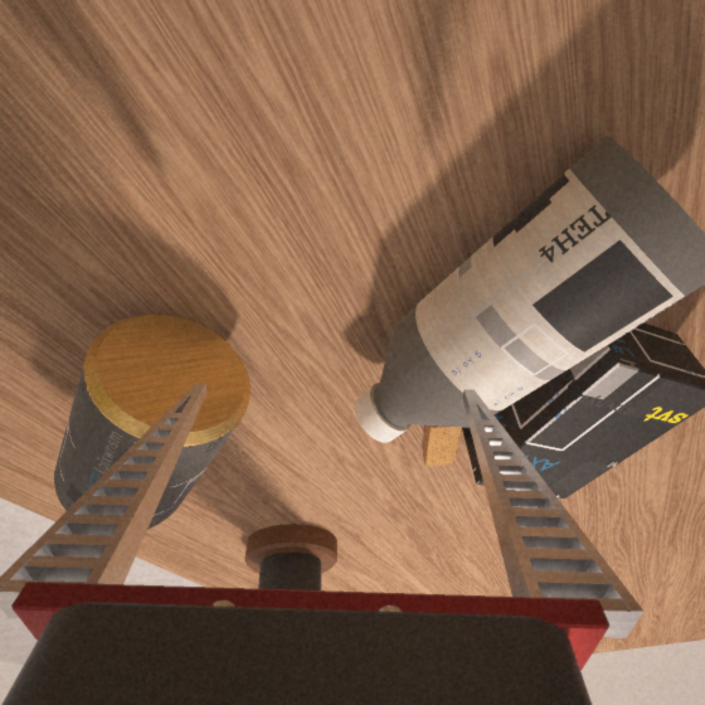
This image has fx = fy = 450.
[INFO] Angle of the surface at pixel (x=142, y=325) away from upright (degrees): 0 deg
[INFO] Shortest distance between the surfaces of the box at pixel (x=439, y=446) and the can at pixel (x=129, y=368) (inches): 4.9 inches
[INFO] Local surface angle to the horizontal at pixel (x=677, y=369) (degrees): 90 deg
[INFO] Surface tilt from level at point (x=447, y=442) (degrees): 0 deg
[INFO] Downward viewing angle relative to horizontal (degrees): 44 deg
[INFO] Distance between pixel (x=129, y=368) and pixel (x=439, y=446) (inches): 8.0 inches
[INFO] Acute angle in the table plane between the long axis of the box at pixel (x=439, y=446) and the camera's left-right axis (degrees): 88 deg
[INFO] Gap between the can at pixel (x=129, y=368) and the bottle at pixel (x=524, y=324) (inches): 2.2 inches
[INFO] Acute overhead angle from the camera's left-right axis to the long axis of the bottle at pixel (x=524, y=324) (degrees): 52 deg
